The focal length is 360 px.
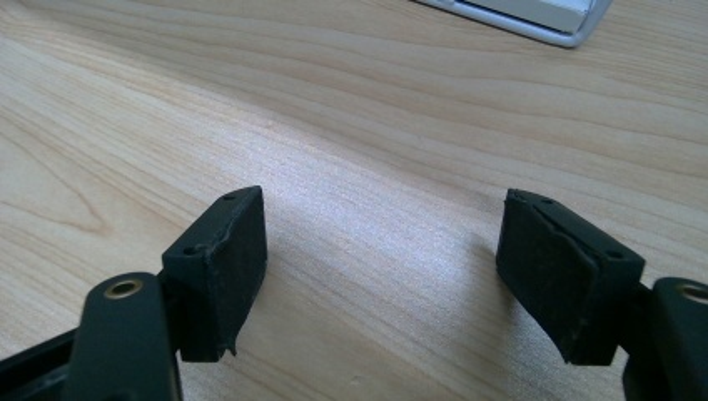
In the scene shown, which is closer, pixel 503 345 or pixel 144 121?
pixel 503 345

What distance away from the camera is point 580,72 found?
0.470ft

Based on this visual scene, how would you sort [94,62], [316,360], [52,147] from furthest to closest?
[94,62] > [52,147] > [316,360]

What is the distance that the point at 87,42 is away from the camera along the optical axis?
0.494ft

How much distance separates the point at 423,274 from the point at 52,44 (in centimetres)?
17.5

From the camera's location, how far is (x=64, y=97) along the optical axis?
5.35 inches

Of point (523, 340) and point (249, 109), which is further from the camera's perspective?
point (249, 109)

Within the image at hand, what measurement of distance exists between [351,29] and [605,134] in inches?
4.19

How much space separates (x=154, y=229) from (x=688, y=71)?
206 millimetres

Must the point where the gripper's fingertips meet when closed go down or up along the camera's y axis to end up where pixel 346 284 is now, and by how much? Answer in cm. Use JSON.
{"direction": "down", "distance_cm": 1.7}

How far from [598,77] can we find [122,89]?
0.185m

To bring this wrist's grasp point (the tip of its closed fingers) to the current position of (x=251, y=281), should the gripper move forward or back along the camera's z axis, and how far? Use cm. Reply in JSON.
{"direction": "back", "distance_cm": 3.1}

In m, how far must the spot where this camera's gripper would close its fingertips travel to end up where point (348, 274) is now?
0.020

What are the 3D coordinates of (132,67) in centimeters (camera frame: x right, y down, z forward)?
(-8.8, -5.3, 14.3)

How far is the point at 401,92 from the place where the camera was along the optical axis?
137mm

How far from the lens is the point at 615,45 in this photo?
0.151m

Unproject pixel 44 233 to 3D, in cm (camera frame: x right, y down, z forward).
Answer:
(-9.4, 1.0, 11.0)

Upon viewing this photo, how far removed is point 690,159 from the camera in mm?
124

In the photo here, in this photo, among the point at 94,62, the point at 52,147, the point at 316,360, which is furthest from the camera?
the point at 94,62

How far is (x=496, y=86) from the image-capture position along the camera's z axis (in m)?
0.139

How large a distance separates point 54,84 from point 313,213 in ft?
0.383

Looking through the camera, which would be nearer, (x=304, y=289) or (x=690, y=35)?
(x=304, y=289)

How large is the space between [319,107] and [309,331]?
3.08 inches

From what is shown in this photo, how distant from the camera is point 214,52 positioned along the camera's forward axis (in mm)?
147

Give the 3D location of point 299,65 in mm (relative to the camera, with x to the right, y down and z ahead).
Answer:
(-21, -53, 144)

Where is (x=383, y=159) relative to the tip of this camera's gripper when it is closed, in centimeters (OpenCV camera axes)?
(0.1, -2.0, 1.0)

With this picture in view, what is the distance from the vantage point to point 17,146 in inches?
4.92
